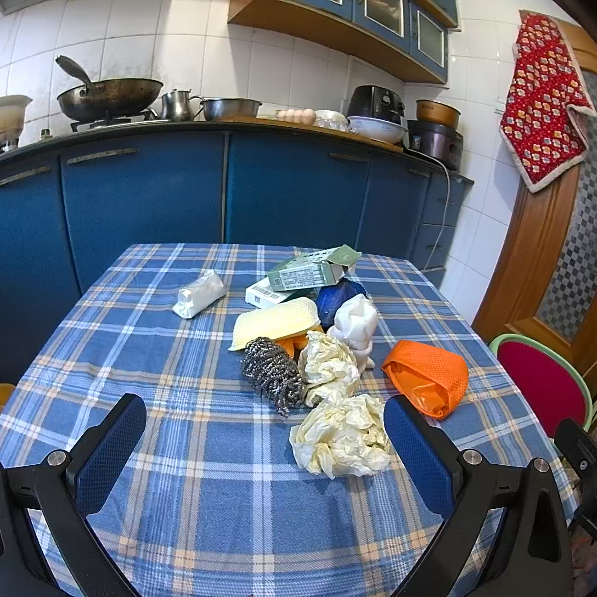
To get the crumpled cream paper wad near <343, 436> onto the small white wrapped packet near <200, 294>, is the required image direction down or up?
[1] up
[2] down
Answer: 1
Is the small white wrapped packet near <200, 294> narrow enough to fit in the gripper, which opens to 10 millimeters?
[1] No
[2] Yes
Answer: 1
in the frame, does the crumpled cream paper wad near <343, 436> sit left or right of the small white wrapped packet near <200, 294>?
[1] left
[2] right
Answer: 2
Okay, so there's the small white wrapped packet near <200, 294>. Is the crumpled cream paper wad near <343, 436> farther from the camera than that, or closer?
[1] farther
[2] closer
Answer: 2
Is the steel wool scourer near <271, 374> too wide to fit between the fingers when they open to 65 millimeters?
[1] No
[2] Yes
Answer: 1
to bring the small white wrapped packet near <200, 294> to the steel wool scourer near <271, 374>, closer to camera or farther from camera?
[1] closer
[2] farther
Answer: 1
